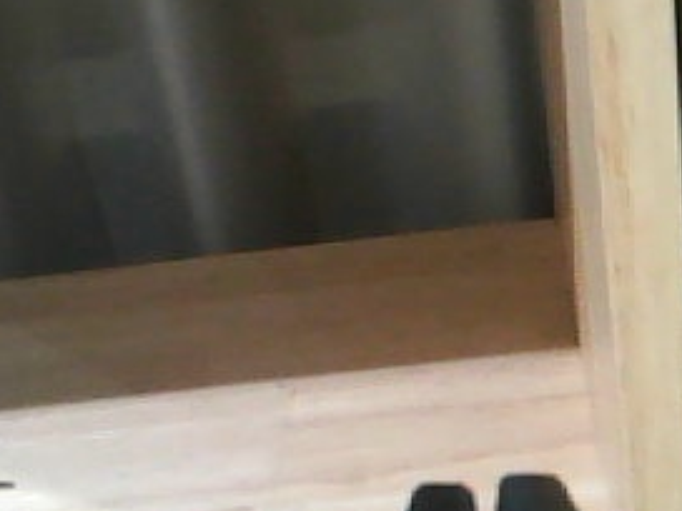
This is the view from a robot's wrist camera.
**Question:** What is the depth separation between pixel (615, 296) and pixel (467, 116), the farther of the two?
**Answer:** Estimated 0.381 m.

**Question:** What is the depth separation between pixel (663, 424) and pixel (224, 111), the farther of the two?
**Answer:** Estimated 0.375 m.

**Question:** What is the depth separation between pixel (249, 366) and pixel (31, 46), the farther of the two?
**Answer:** Estimated 0.143 m.

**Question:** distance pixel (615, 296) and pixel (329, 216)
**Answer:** Straight line: 0.415 m.

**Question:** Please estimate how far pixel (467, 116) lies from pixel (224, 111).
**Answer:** The distance is about 0.127 m.

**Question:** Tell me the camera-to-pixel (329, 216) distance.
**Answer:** It's about 0.677 m away.

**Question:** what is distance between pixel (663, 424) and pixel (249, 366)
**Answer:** About 0.249 m.

